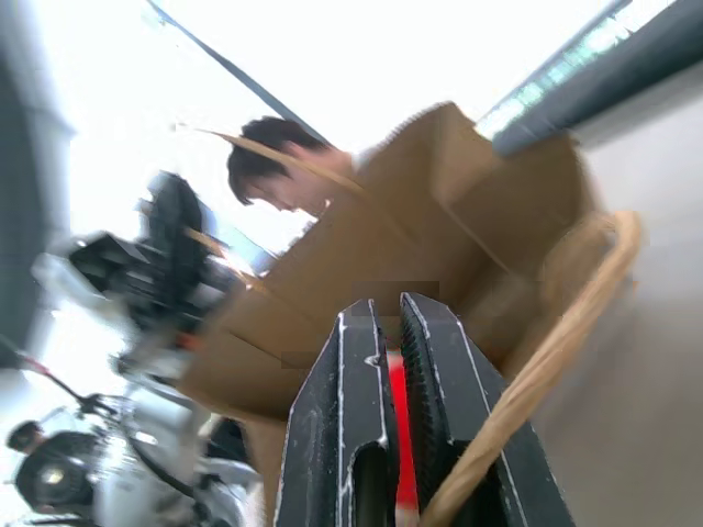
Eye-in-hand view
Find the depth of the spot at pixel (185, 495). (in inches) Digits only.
12.1
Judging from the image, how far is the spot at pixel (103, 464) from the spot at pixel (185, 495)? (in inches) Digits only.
2.4
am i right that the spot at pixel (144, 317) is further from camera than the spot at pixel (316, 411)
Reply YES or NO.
YES
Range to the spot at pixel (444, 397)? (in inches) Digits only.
2.4
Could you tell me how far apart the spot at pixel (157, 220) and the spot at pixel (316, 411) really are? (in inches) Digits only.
8.0
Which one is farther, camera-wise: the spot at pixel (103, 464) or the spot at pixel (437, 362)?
spot at pixel (103, 464)
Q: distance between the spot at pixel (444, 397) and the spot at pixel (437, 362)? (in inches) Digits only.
0.3
